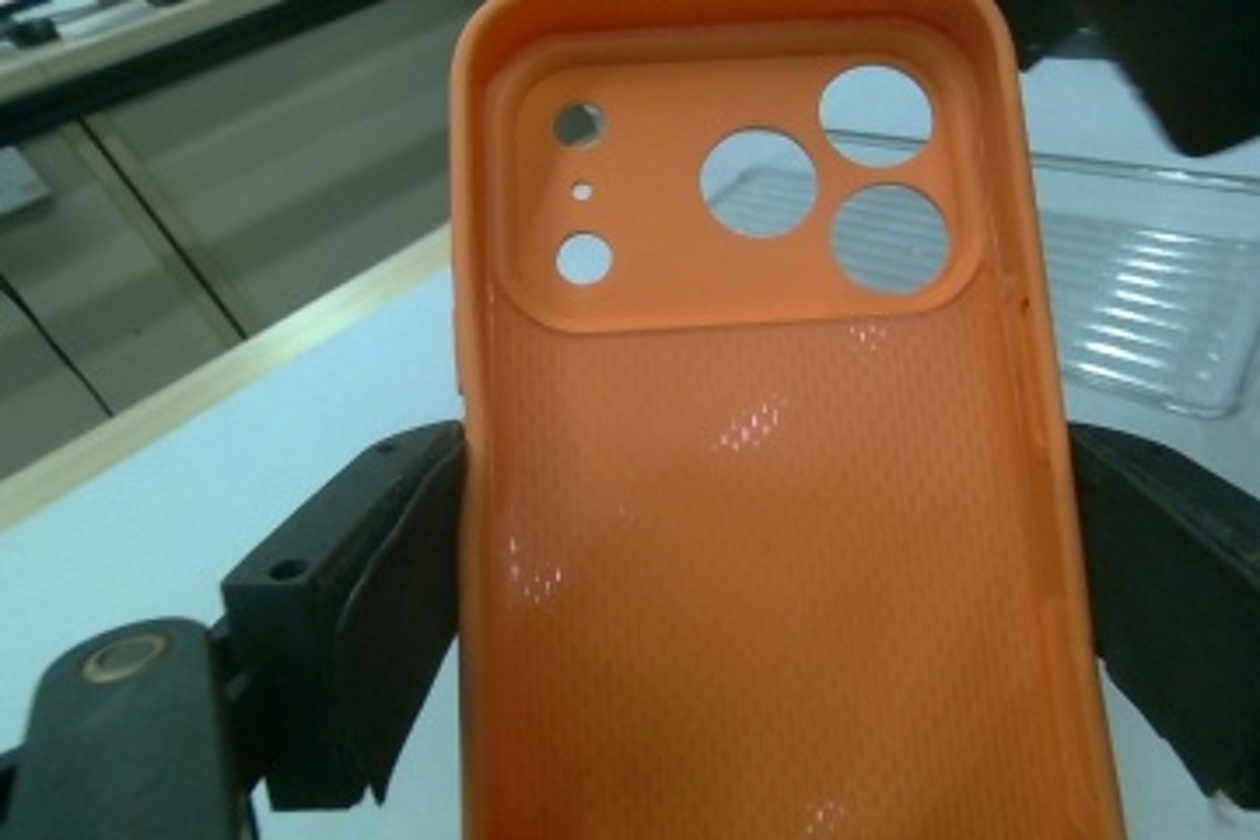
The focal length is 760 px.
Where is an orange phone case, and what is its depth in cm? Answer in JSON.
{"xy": [775, 645], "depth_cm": 8.6}
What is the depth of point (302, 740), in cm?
6.2
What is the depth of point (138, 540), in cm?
28.3
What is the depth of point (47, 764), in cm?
4.8
